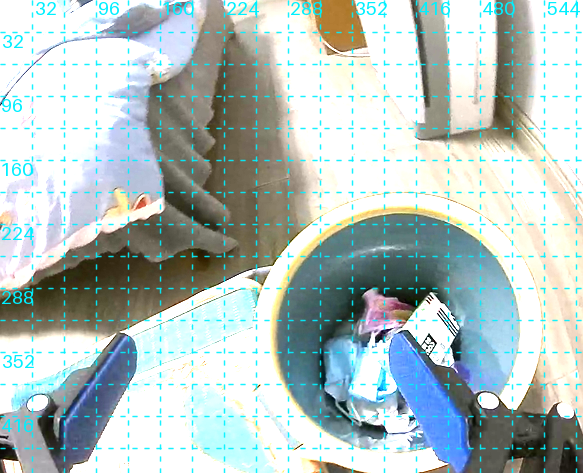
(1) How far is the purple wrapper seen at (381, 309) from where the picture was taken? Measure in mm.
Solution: 388
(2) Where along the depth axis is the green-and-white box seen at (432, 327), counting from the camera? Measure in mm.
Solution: 363
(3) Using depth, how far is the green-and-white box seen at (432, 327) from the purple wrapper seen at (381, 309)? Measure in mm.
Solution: 73
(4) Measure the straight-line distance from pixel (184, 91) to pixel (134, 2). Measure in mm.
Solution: 285
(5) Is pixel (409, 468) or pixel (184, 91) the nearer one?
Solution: pixel (409, 468)
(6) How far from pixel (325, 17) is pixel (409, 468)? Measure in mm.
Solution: 1287
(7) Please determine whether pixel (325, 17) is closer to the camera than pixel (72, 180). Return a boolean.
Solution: false
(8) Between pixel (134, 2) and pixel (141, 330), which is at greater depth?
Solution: pixel (134, 2)
